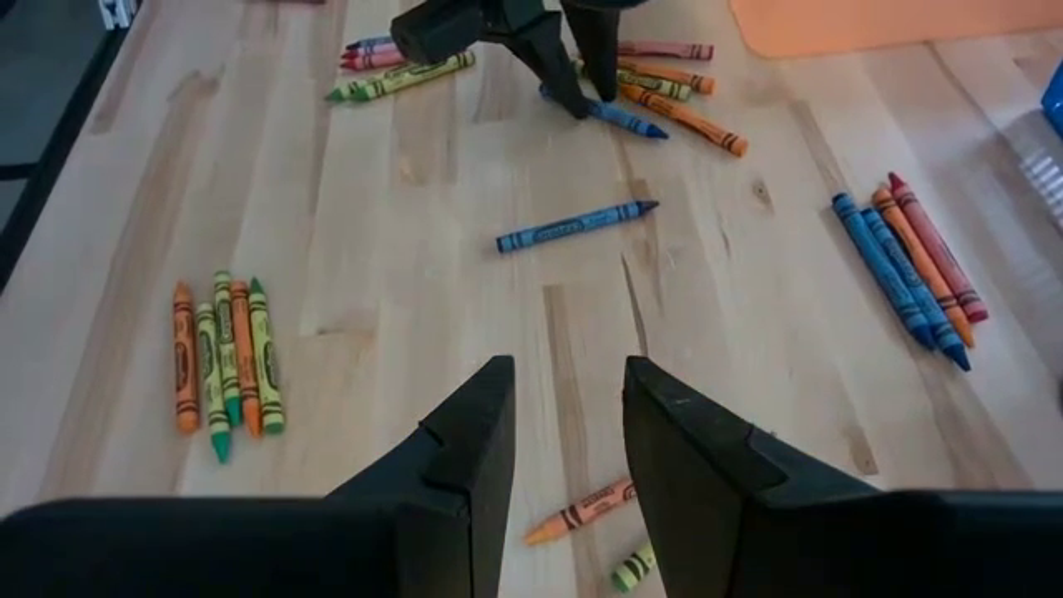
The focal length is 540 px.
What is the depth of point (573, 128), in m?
0.338
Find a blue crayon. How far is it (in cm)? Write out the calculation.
Location: (917, 324)
Edges: (837, 197), (932, 349)
Span in pixels = sqrt((932 - 837)^2 + (349 - 197)^2) = 179 px
Actual span: about 8.9 cm
Depth = focal length * actual span / span in pixels = 540 * 8.9 / 179 = 26.8 cm
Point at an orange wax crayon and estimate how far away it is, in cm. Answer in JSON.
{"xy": [615, 495], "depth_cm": 22.4}
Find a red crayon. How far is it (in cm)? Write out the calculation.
Location: (942, 258)
Edges: (889, 173), (981, 319)
Span in pixels = sqrt((981 - 889)^2 + (319 - 173)^2) = 173 px
Actual span: about 8.9 cm
Depth = focal length * actual span / span in pixels = 540 * 8.9 / 173 = 27.8 cm
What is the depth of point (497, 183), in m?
0.321
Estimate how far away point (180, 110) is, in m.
0.384
